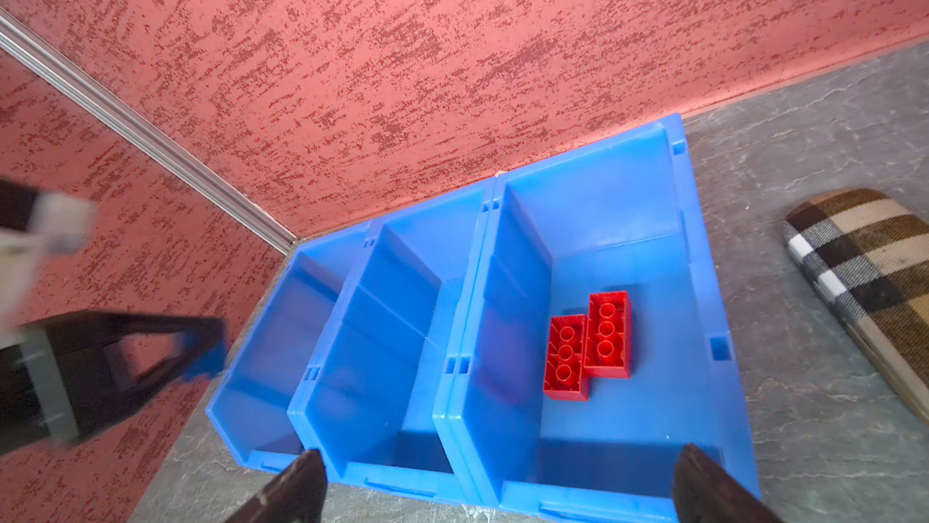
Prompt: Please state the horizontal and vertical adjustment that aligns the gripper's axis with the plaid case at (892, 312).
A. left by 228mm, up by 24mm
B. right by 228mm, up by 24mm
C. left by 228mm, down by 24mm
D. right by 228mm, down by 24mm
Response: D

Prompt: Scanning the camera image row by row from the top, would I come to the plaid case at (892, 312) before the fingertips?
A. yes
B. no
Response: A

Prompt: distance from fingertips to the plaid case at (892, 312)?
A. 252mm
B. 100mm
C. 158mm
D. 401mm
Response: A

